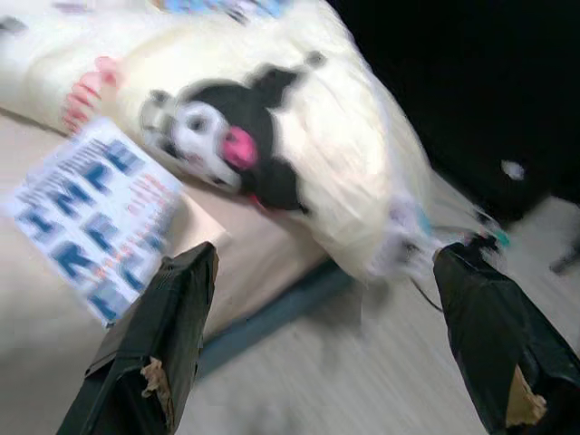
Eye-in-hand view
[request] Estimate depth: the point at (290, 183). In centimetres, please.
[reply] Approximately 43 centimetres.
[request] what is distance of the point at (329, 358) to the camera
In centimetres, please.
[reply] Approximately 83 centimetres.
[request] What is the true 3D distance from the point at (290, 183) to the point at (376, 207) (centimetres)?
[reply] Approximately 10 centimetres.
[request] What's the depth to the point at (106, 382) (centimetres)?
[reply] Approximately 6 centimetres.
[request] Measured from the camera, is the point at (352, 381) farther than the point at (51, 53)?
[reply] Yes.
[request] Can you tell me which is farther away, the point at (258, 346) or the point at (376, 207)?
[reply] The point at (258, 346).
